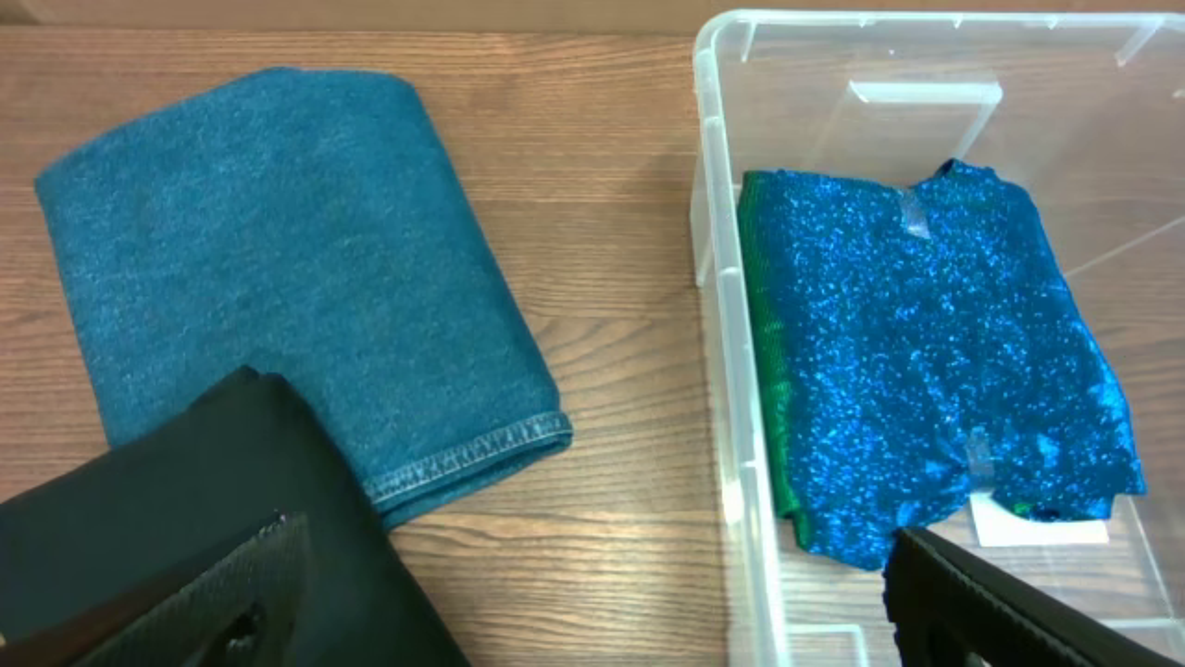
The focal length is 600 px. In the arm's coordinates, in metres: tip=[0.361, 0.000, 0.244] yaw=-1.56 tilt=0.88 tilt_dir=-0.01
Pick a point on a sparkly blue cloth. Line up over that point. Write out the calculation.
Sparkly blue cloth: pixel (956, 397)
Spot straight below the gripper: (579, 586)
Gap right in the image ≈ 0.204 m
Gap up in the image ≈ 0.097 m
Image right, in the arm's axes = (cos(yaw), sin(yaw)) = (cos(-1.56), sin(-1.56)) = (0.011, -1.000)
Image up, in the arm's axes = (-sin(yaw), cos(yaw)) = (1.000, 0.011)
Move = gap right × image right + gap up × image up = 0.204 × (0.011, -1.000) + 0.097 × (1.000, 0.011) = (0.099, -0.203) m
New position = tip + move = (0.361, 0.000) + (0.099, -0.203) = (0.460, -0.203) m
Distance to move = √(0.099² + (-0.203)²) = 0.226 m
Lined up already (within 0.02 m)? 0.226 ≥ 0.02, so no
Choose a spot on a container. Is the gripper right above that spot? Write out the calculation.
Container: pixel (845, 93)
Spot straight below the gripper: (579, 586)
Gap right in the image ≈ 0.145 m
Gap up in the image ≈ 0.259 m
Image right, in the arm's axes = (cos(yaw), sin(yaw)) = (cos(-1.56), sin(-1.56)) = (0.011, -1.000)
Image up, in the arm's axes = (-sin(yaw), cos(yaw)) = (1.000, 0.011)
Move = gap right × image right + gap up × image up = 0.145 × (0.011, -1.000) + 0.259 × (1.000, 0.011) = (0.261, -0.142) m
New position = tip + move = (0.361, 0.000) + (0.261, -0.142) = (0.622, -0.142) m
Distance to move = √(0.261² + (-0.142)²) = 0.297 m
Lined up (within 0.02 m)? 0.297 ≥ 0.02, so no
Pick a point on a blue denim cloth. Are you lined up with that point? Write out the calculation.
Blue denim cloth: pixel (269, 241)
Spot straight below the gripper: (579, 586)
Gap right in the image ≈ -0.183 m
Gap up in the image ≈ 0.179 m
Image right, in the arm's axes = (cos(yaw), sin(yaw)) = (cos(-1.56), sin(-1.56)) = (0.011, -1.000)
Image up, in the arm's axes = (-sin(yaw), cos(yaw)) = (1.000, 0.011)
Move = gap right × image right + gap up × image up = -0.183 × (0.011, -1.000) + 0.179 × (1.000, 0.011) = (0.177, 0.185) m
New position = tip + move = (0.361, 0.000) + (0.177, 0.185) = (0.538, 0.185) m
Distance to move = √(0.177² + 0.185²) = 0.256 m
Lined up (within 0.02 m)? 0.256 ≥ 0.02, so no
